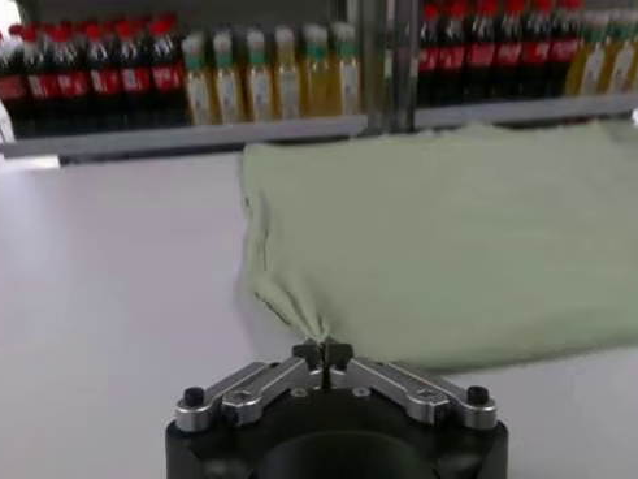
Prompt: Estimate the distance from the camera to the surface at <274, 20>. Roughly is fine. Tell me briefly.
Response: I'd say 1241mm.

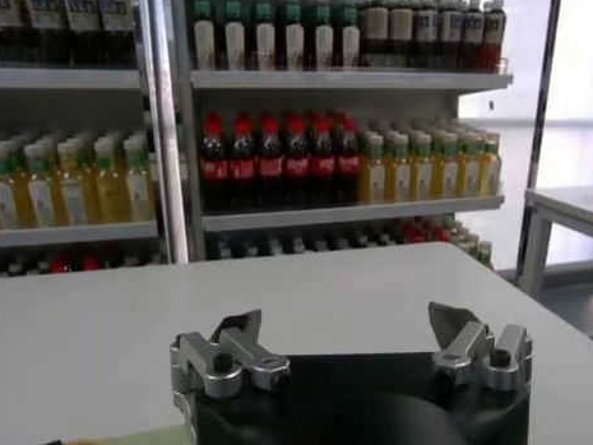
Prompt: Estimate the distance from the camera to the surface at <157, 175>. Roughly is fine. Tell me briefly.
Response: I'd say 974mm.

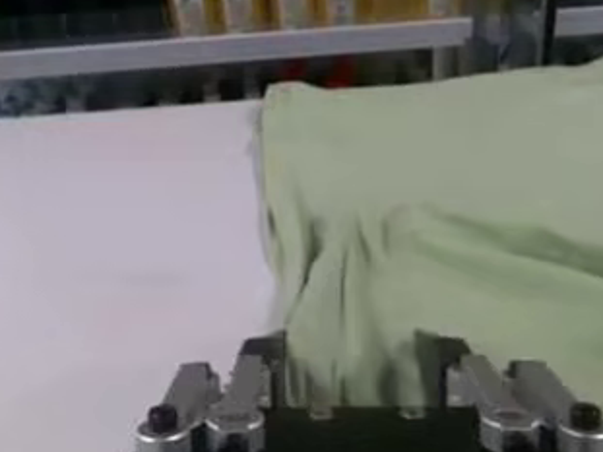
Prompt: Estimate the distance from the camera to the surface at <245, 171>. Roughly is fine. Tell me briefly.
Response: I'd say 375mm.

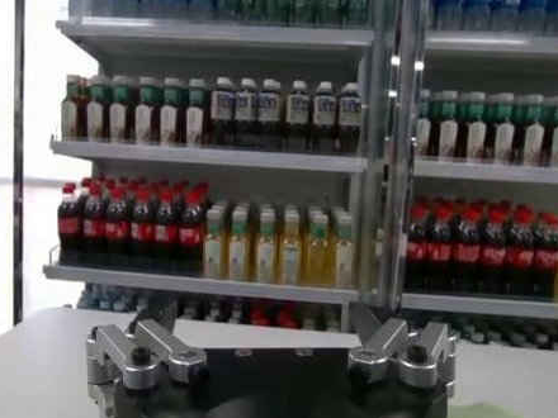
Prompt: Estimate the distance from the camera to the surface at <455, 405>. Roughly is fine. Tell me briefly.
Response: I'd say 496mm.

